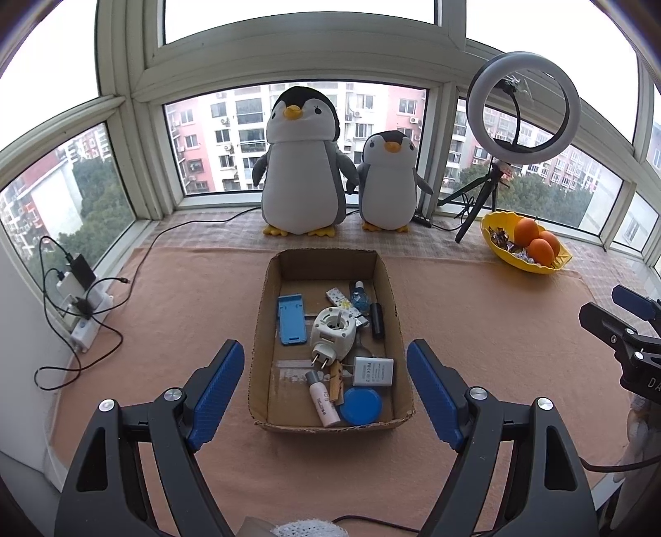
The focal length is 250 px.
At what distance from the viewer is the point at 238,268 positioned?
0.46 m

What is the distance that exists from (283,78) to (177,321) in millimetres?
515

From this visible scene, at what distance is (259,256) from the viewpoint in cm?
48.4

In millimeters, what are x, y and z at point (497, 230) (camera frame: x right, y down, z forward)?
(437, -111, 529)

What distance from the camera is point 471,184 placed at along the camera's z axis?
49.8 cm

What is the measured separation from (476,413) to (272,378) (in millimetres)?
282

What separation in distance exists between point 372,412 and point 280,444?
116 millimetres

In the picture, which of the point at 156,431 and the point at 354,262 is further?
the point at 354,262

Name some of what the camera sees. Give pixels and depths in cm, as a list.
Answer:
- black cylinder (376, 320): 35.3 cm
- wooden clothespin (336, 382): 28.3 cm
- blue phone stand (291, 319): 36.6 cm
- grey rectangular battery (374, 371): 28.1 cm
- round blue lid (361, 405): 26.4 cm
- peach-coloured cloth (475, 314): 37.8 cm

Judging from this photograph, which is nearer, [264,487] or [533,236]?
[264,487]

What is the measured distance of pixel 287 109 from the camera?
0.37 meters

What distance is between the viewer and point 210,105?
0.47 m

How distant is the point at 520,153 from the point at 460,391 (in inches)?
21.07

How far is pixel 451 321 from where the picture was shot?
37.2cm

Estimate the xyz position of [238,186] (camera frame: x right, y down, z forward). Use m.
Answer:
(-0.236, -0.241, 0.632)

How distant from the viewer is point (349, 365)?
310 mm

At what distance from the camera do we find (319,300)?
39.7 cm

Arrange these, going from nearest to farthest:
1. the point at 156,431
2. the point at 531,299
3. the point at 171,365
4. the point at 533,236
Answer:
the point at 156,431 → the point at 171,365 → the point at 531,299 → the point at 533,236
